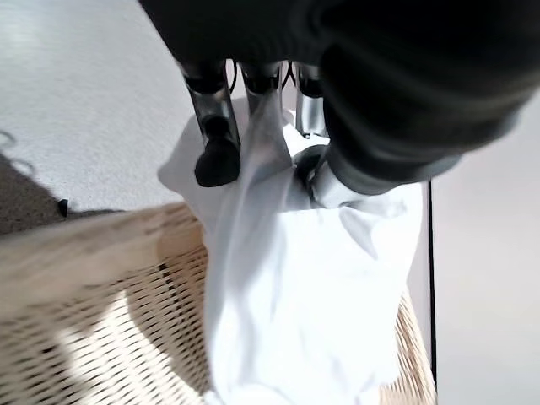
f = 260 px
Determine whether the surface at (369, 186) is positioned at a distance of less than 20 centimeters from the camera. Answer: Yes
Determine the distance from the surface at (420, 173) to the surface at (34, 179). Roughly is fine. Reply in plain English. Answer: approx 22 centimeters
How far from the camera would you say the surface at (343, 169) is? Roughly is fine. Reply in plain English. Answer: Close to 8 centimeters.
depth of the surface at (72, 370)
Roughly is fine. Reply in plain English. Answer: About 16 centimeters from the camera.
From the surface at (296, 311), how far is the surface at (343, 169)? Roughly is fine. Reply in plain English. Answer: About 8 centimeters apart.
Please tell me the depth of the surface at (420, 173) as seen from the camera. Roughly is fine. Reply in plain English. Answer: Its depth is about 7 centimeters.
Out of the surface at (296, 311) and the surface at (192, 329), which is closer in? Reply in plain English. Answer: The surface at (296, 311), I think.
